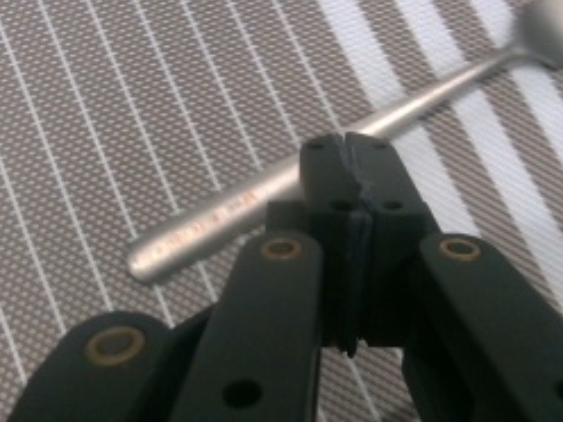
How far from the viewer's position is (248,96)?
5.46 inches

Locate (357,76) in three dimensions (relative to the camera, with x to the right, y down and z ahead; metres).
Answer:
(0.022, -0.039, 0.141)

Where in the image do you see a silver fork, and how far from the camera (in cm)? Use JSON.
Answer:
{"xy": [468, 76], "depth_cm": 14.1}

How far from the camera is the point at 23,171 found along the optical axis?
0.131 metres

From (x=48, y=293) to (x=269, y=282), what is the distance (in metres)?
0.078

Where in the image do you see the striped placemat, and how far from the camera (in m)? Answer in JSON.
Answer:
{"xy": [32, 121], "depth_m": 0.134}

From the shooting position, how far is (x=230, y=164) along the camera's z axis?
0.439 feet

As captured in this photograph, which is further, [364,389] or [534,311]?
[364,389]

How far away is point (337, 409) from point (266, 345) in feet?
0.232

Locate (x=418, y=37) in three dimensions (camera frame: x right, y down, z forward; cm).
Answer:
(4.1, -5.1, 14.5)

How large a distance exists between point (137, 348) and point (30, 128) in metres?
0.094

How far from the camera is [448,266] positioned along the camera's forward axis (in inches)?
2.92

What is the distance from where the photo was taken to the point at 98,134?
134 mm

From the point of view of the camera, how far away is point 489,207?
134 millimetres

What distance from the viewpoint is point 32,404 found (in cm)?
5.5

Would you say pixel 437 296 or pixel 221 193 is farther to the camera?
pixel 221 193

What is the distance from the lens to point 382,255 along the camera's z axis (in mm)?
83

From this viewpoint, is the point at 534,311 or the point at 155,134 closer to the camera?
the point at 534,311

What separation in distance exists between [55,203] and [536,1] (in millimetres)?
150
